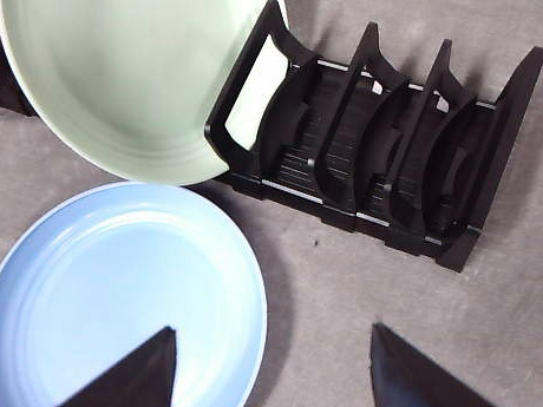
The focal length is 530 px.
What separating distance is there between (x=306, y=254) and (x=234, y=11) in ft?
0.60

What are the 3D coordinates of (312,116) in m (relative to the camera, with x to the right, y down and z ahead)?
(0.030, -0.065, 0.399)

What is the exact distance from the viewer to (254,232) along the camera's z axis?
38.1 centimetres

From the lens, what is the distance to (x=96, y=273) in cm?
38.0

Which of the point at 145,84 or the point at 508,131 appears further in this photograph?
the point at 145,84

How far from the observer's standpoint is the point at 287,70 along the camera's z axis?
395mm

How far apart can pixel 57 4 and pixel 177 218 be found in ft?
0.50

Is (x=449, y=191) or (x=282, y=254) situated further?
(x=282, y=254)

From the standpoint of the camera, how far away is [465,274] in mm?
344

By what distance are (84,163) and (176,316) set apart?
154 mm

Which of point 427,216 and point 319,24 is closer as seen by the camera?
point 427,216

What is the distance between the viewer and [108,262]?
0.38 metres

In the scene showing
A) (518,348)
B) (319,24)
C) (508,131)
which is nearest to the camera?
(508,131)

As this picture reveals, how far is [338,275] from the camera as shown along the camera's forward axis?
0.36 metres

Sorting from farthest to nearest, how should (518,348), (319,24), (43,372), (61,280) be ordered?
(319,24), (61,280), (43,372), (518,348)

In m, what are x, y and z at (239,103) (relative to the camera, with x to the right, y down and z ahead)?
(-0.024, -0.074, 0.391)

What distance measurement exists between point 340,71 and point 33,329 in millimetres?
285

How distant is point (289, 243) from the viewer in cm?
37.3

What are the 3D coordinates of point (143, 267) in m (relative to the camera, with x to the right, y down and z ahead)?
(-0.091, 0.045, 0.376)

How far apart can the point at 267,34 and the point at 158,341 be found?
28.6cm

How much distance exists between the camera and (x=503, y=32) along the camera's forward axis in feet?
1.32

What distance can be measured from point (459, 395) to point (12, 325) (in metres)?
0.35

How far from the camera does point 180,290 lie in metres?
0.36
